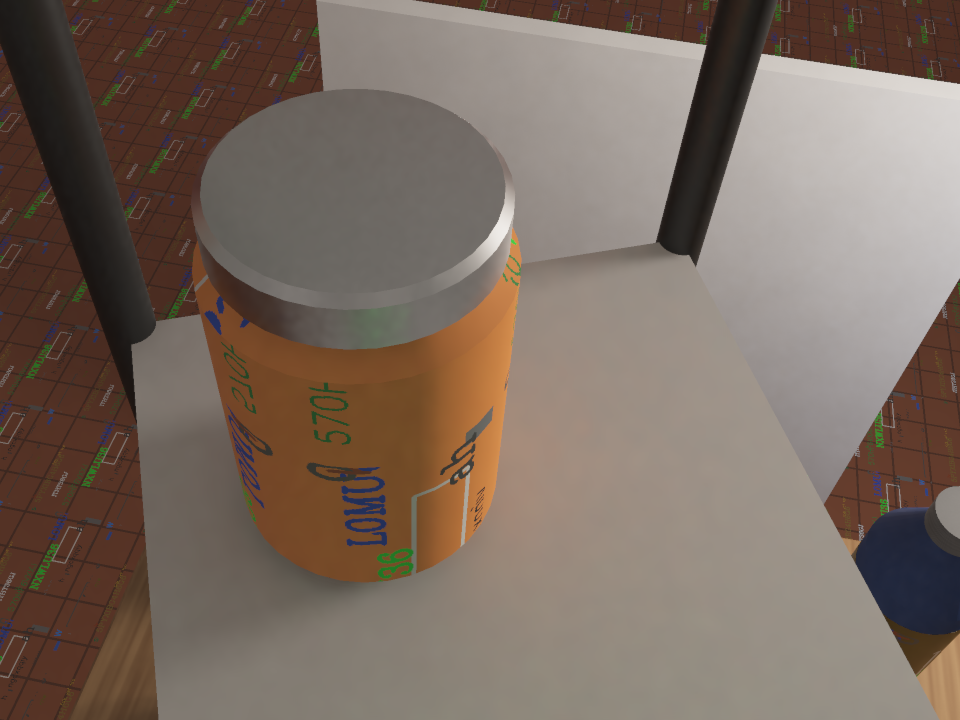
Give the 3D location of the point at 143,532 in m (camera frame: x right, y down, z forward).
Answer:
(-0.474, 0.243, 1.452)

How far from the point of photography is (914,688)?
252 millimetres

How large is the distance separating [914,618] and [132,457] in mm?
1267

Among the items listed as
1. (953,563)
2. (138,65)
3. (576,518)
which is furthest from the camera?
(138,65)

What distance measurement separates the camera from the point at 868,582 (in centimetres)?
50.2

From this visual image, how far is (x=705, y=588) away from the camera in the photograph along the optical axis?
0.874ft

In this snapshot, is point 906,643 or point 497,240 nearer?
point 497,240

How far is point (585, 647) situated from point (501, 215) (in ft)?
0.384

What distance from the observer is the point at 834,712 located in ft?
0.812

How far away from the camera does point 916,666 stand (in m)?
0.526

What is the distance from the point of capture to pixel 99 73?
2.098 meters

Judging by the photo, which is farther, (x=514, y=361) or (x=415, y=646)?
(x=514, y=361)

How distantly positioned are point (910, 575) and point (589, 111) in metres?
0.456

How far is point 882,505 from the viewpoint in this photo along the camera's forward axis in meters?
1.544

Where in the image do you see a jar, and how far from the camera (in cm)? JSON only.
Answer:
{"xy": [359, 324], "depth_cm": 18.4}

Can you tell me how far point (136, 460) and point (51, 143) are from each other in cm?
135.6

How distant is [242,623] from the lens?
0.833 ft

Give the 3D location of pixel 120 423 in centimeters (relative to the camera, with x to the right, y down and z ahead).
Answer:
(-54.6, 9.6, 156.6)
